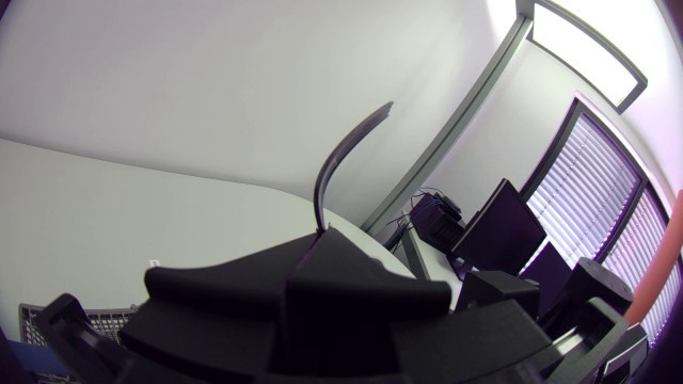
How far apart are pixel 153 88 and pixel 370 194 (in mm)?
1101

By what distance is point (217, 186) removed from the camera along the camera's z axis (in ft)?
1.951

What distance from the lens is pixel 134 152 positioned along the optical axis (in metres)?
0.431

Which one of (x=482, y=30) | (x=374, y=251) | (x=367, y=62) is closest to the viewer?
(x=367, y=62)

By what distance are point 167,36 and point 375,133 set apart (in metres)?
0.795

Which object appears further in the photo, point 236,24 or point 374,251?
point 374,251

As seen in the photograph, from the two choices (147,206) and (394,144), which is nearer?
(147,206)

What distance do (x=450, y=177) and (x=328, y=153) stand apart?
4.970ft

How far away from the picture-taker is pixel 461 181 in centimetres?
188.3

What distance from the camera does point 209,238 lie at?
1.453 feet

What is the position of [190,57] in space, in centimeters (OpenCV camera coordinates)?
(-29.1, -24.2, 39.6)

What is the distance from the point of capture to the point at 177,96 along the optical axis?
1.417 feet

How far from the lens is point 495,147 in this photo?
1.736 metres

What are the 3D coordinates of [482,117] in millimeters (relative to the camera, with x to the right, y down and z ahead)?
(1320, -491, 1775)

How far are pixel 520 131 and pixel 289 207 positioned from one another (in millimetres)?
2030

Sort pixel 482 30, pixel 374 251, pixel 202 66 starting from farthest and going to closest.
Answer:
pixel 482 30, pixel 374 251, pixel 202 66

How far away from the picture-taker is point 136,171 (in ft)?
1.389

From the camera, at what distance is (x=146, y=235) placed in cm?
33.7

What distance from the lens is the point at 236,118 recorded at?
0.566 metres

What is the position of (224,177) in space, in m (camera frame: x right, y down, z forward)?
(-0.311, 0.010, 0.657)

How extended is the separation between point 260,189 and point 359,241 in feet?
1.243

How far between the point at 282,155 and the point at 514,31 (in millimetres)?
1021
